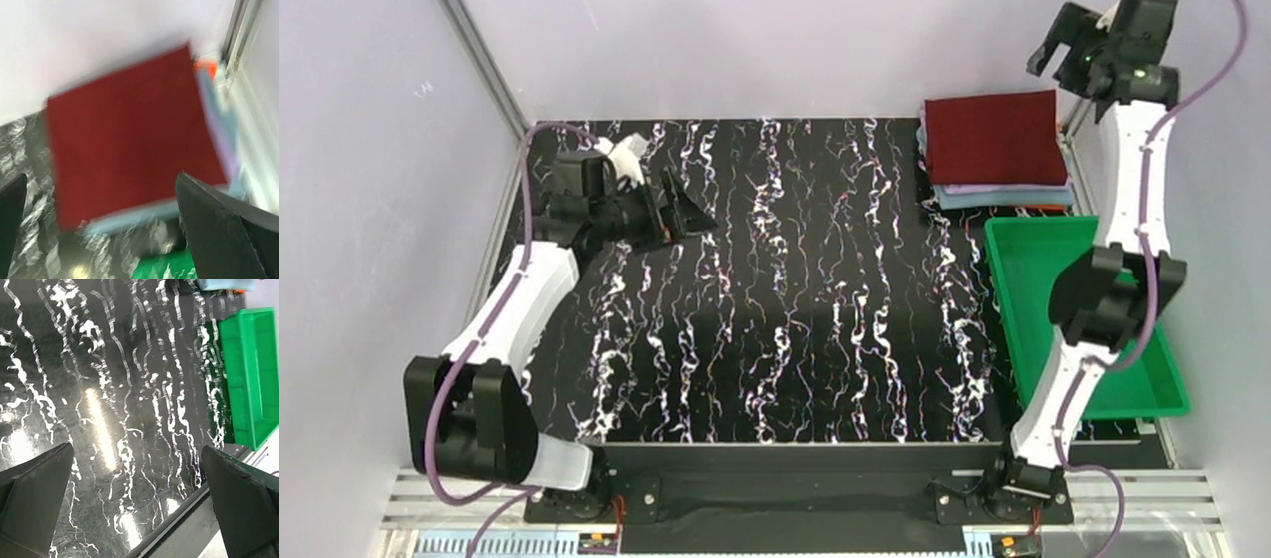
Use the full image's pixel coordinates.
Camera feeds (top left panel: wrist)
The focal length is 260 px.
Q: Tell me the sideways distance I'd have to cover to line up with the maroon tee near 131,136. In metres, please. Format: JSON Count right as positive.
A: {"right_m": 0.045}
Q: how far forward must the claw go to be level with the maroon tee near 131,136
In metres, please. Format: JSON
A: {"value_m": 0.188}
